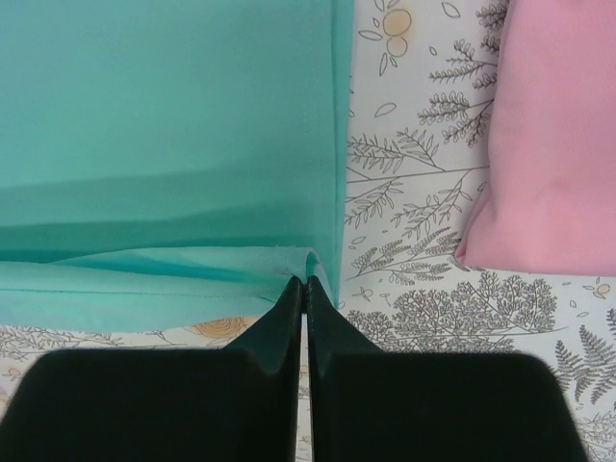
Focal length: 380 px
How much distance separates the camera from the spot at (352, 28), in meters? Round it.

approximately 0.17 meters

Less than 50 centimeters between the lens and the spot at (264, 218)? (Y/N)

Y

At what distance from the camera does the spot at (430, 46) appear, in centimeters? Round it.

approximately 18 centimeters

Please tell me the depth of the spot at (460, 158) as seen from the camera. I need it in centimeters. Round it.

approximately 20 centimeters

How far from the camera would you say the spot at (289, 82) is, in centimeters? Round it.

approximately 18 centimeters

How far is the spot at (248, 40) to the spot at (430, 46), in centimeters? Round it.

approximately 9 centimeters

